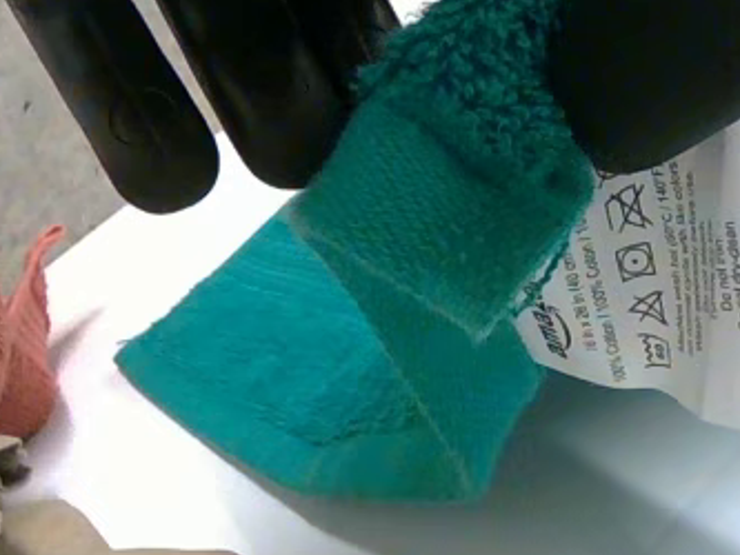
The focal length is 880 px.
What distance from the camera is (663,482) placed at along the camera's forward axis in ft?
0.646

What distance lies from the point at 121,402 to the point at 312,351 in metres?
0.109

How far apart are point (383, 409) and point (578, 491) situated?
0.262 feet

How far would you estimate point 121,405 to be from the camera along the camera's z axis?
0.382 metres

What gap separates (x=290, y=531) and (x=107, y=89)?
0.173 meters

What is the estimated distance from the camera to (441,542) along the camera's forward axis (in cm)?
22.3

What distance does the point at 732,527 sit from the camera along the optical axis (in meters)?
0.179

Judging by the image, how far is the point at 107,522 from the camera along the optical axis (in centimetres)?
31.5

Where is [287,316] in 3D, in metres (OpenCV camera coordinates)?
(-0.032, 0.015, 0.350)

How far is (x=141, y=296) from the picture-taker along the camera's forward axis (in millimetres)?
477

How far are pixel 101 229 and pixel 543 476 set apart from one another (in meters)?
0.489

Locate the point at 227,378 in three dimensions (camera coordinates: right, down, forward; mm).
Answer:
(-54, 38, 341)

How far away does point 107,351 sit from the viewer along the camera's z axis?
0.439m

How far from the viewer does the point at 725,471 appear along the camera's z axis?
0.190m

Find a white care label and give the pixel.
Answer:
(670, 289)
